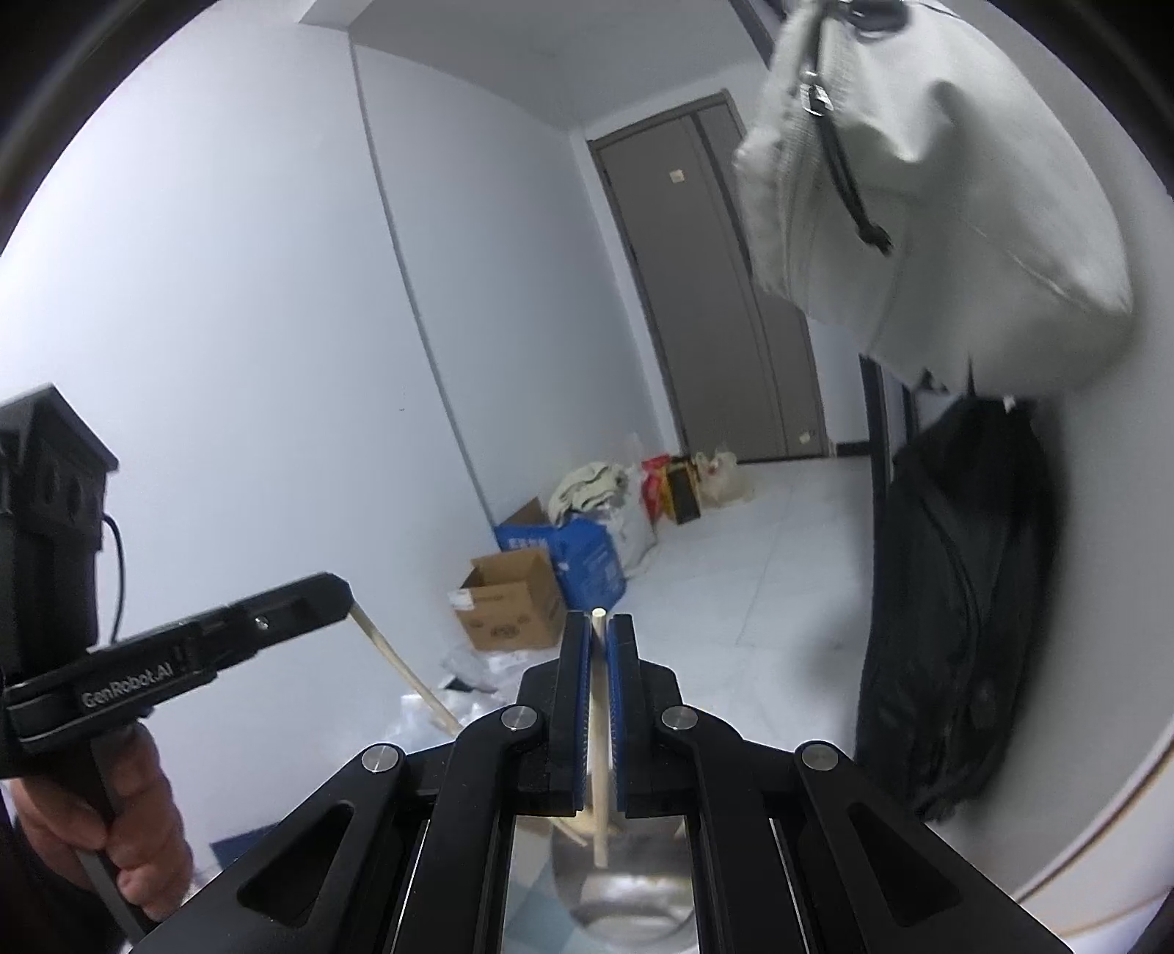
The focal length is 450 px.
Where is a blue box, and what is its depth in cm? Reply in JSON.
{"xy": [580, 548], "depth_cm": 140.2}
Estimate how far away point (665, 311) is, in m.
2.287
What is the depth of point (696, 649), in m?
1.224
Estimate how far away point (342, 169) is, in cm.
91.0
